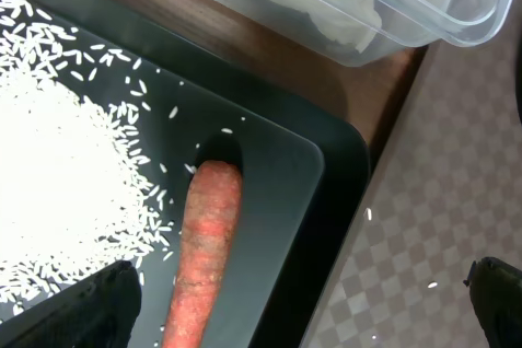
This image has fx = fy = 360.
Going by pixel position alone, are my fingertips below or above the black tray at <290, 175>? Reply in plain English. In the picture, the fingertips are below the black tray at <290, 175>.
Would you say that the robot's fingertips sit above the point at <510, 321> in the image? Yes.
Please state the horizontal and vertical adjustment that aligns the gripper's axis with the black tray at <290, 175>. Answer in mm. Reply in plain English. The sideways and vertical offset from the gripper's axis to the black tray at <290, 175> is 7 millimetres to the left and 33 millimetres down.
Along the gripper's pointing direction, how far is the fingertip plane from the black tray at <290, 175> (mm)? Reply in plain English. The remaining forward travel before the fingers are even with the black tray at <290, 175> is 113 millimetres.
